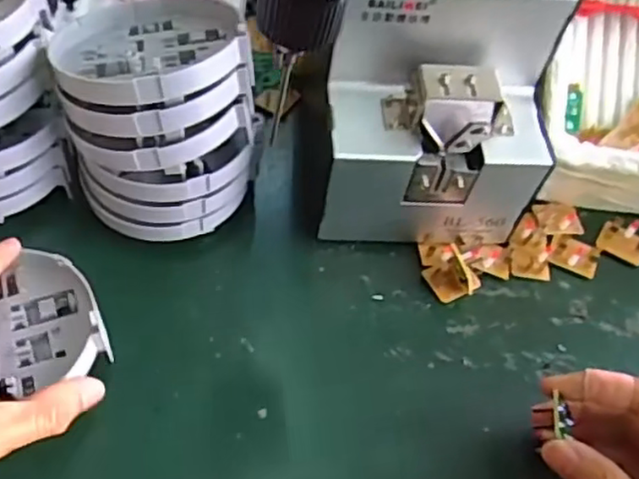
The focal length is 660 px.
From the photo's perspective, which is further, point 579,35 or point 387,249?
point 579,35

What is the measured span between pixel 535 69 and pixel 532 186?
6.7 centimetres

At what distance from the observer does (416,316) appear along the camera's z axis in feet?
1.321

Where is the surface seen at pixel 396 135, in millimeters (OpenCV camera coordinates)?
(42, -56, 379)

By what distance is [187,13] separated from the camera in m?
0.408

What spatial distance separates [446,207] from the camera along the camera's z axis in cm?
40.8

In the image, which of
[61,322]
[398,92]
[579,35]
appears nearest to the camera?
[61,322]

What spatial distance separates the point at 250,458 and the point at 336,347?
0.081 m

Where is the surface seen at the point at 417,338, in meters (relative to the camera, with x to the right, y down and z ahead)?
(0.058, 0.059, 0.394)

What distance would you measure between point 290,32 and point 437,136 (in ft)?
0.438

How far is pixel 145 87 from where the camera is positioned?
1.086ft

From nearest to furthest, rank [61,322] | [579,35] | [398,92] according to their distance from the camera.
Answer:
[61,322] < [398,92] < [579,35]

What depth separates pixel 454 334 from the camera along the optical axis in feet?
1.305

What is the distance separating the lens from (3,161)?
36.8cm

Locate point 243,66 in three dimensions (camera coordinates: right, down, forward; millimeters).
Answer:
(-41, -90, 362)

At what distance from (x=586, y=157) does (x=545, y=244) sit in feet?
0.206

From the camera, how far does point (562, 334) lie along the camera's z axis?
40.7 cm

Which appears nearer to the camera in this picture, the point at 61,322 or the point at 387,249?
the point at 61,322

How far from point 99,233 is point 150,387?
0.364 ft

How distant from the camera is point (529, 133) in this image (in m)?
0.393

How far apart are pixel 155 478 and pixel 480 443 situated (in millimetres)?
176

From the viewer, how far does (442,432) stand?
0.360m
